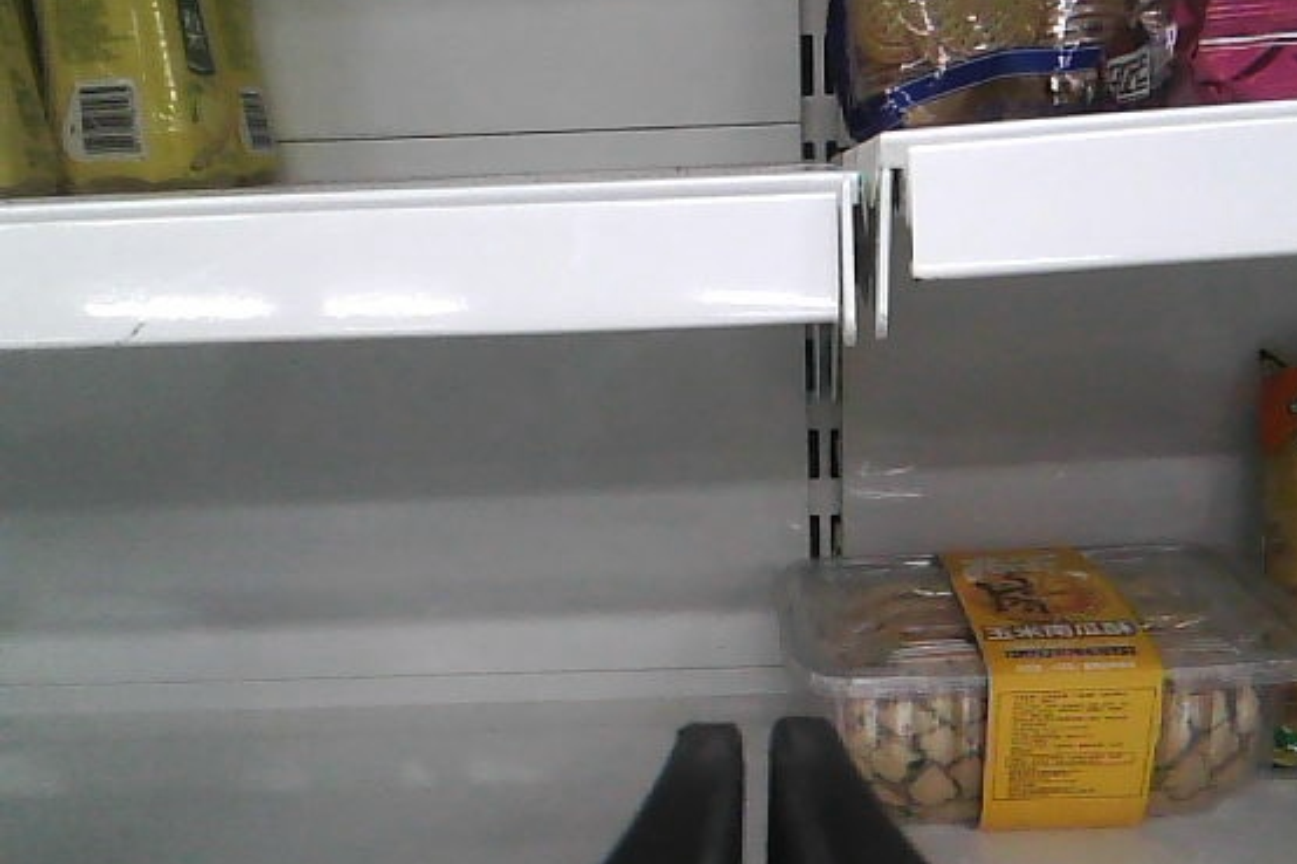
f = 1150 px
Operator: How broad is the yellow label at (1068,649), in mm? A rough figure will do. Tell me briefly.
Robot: Best guess: 72 mm.
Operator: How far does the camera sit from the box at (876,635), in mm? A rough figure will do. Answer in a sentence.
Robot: I'd estimate 537 mm.
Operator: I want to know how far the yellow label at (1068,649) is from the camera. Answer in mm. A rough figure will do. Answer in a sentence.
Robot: I'd say 501 mm.
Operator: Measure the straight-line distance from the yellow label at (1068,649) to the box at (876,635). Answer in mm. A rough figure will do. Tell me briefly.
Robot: Around 87 mm, point to point.
